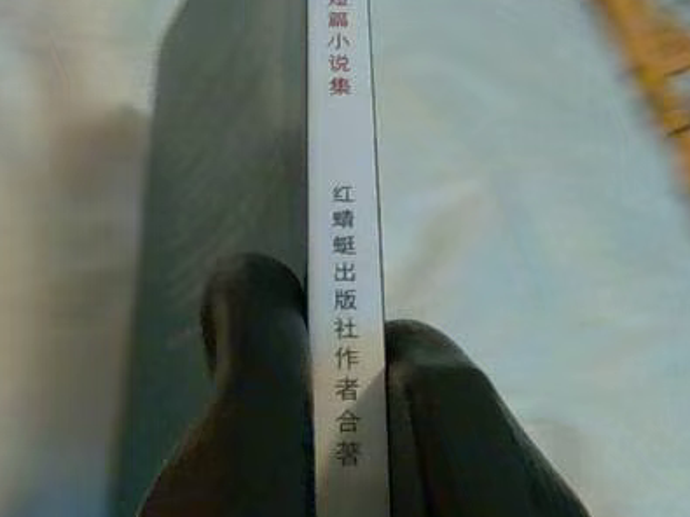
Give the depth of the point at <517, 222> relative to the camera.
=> 17.2 inches
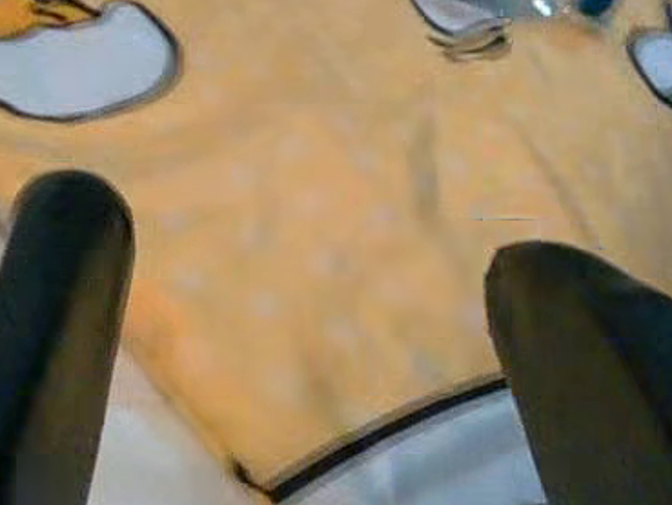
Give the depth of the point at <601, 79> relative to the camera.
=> 15.3 inches
